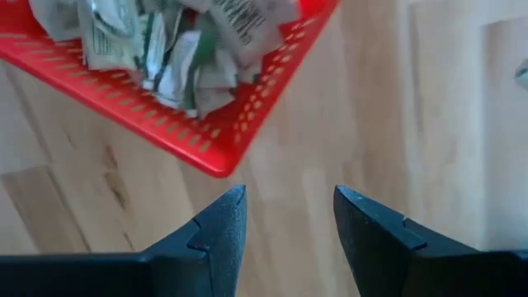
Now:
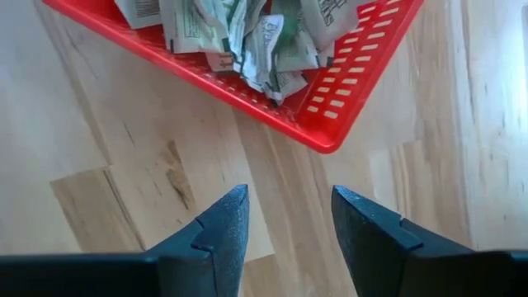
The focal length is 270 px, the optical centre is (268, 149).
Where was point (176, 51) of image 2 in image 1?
[90, 67]
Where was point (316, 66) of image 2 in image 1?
[233, 84]
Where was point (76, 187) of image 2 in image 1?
[23, 182]
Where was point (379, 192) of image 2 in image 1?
[315, 212]
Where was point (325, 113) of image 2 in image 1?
[235, 135]
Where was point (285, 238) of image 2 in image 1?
hidden
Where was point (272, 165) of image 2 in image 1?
[204, 176]
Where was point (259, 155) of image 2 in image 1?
[191, 165]
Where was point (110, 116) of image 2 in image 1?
[51, 120]
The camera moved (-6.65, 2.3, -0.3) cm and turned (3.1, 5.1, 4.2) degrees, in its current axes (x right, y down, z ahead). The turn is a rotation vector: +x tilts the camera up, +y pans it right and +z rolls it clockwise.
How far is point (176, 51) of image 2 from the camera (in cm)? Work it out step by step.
Match in image 1: (90, 67)
Lens distortion: small
Without the rotation = (90, 67) rotated by (-3.1, -5.1, -4.2) degrees = (51, 93)
Parallax in x = 51 - 176 = -125 px
Pixels from centre = 51 - 268 = -217 px
Depth = (focal length * move right - pixels from centre * move ahead) / parallax = (270 * (-6.65) - (-217) * (-0.3)) / (-125) = (-1795.5 - 65.1) / (-125) = -1860.6 / (-125) = 14.9 cm
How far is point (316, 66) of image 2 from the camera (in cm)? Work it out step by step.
Match in image 1: (233, 84)
Lens distortion: small
Without the rotation = (233, 84) rotated by (-3.1, -5.1, -4.2) degrees = (205, 102)
Parallax in x = 205 - 316 = -111 px
Pixels from centre = 205 - 268 = -63 px
Depth = (focal length * move right - pixels from centre * move ahead) / parallax = (270 * (-6.65) - (-63) * (-0.3)) / (-111) = (-1795.5 - 18.9) / (-111) = -1814.4 / (-111) = 16.3 cm
